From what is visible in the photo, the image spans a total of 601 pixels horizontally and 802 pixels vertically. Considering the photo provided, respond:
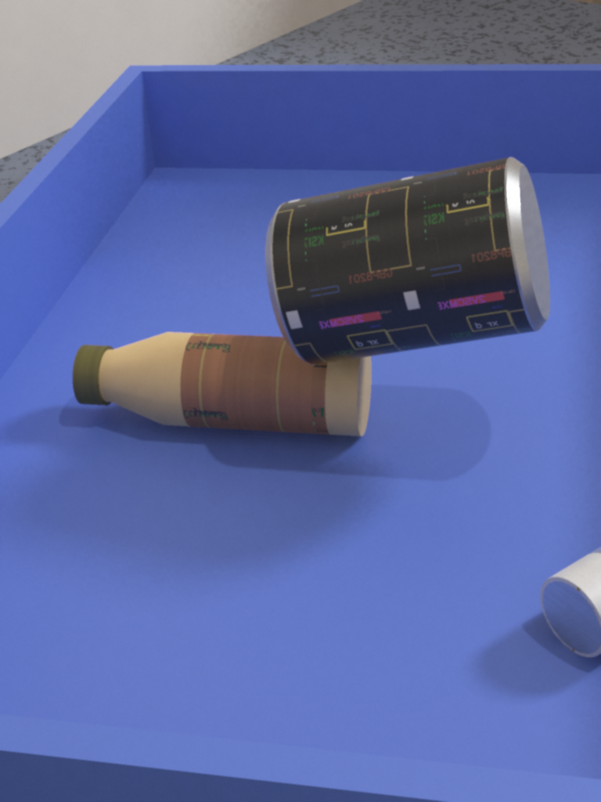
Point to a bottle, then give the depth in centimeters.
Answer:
(226, 384), 56.6 centimeters

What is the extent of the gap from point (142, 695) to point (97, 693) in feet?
0.06

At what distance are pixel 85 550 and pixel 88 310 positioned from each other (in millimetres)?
220

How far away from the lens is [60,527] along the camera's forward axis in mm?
539

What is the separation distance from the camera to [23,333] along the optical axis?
67.5 centimetres

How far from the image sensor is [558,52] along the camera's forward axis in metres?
1.05

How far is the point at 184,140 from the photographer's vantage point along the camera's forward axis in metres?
0.87

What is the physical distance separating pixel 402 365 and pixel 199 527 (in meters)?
0.16

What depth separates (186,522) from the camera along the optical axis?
21.14 inches

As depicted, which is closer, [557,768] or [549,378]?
[557,768]

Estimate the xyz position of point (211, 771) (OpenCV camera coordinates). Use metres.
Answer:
(-0.024, 0.101, 0.331)

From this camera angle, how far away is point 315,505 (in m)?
0.54

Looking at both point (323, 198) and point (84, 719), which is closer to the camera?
point (84, 719)

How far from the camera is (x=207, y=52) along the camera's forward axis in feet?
3.53

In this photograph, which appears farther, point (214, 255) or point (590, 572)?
point (214, 255)

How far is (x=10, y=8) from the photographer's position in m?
0.89

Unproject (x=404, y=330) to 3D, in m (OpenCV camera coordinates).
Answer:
(0.044, -0.029, 0.507)

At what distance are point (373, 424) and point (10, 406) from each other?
0.19 meters
